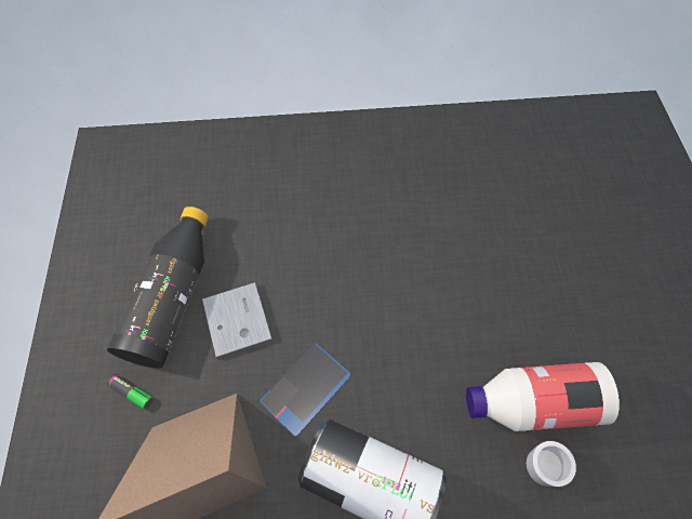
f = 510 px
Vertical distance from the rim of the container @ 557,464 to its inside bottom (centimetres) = 2.0 cm
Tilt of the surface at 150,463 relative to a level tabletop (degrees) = 60°
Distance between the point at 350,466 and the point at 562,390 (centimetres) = 21.0 cm
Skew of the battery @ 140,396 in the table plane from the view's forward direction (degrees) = 59°
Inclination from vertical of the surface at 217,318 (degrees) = 90°
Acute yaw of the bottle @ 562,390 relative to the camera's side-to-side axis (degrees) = 4°
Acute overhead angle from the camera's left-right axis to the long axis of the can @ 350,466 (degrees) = 24°
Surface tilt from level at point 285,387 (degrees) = 0°
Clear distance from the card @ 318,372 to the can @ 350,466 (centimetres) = 2.3 cm
